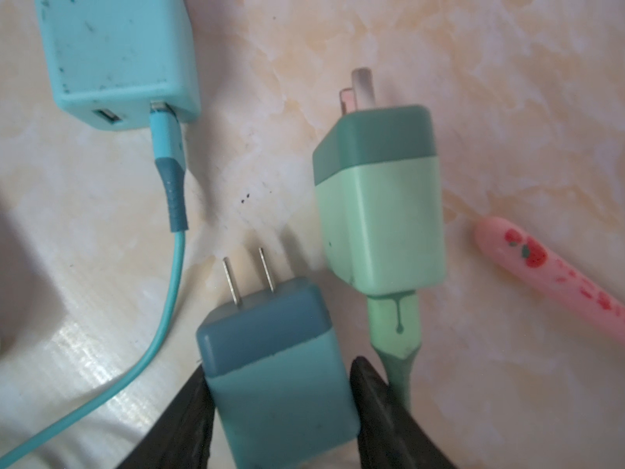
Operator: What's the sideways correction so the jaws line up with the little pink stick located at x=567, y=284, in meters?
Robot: 0.11 meters right
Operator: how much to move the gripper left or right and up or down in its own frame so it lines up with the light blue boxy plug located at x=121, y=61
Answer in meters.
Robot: 0.05 meters left / 0.09 meters up
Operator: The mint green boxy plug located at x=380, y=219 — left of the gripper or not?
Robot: No
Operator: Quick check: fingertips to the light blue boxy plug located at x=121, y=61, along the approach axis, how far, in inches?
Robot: 1 inch
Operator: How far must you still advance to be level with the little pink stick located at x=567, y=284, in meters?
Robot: 0.02 meters
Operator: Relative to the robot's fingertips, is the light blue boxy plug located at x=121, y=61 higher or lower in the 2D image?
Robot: Higher
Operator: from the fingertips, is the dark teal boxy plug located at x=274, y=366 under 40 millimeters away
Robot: Yes
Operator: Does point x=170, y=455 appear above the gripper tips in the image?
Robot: No
